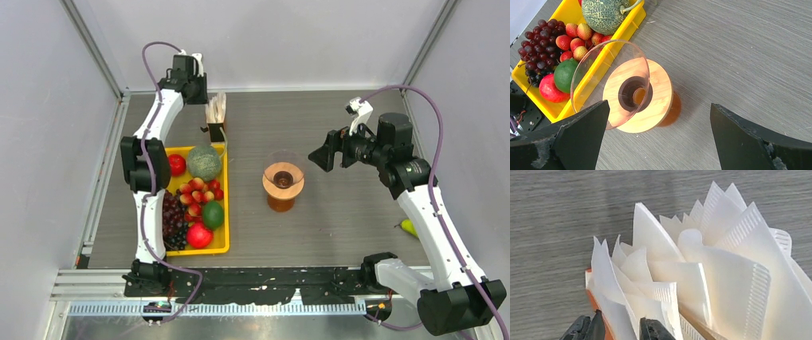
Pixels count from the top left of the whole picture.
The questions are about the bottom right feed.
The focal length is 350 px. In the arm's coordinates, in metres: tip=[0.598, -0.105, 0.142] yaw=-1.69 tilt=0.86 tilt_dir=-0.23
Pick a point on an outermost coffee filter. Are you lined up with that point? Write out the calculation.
Outermost coffee filter: at (613, 302)
Going straight down, the gripper lands at: (614, 318)
Error right in the picture ≈ 0.000 m
Error up in the picture ≈ 0.007 m
Picture right, in the arm's axes = (cos(yaw), sin(yaw)) = (cos(-1.69), sin(-1.69)) = (-0.119, -0.993)
Picture up, in the arm's axes = (-sin(yaw), cos(yaw)) = (0.993, -0.119)
Move = error right · picture right + error up · picture up = 0.000 · (-0.119, -0.993) + 0.007 · (0.993, -0.119) = (0.007, -0.001) m
Goal = tip + move = (0.598, -0.105) + (0.007, -0.001) = (0.605, -0.106) m
Length of the move = √(0.007² + (-0.001)²) = 0.007 m
Lined up (within 0.02 m)? 0.007 < 0.02, so yes
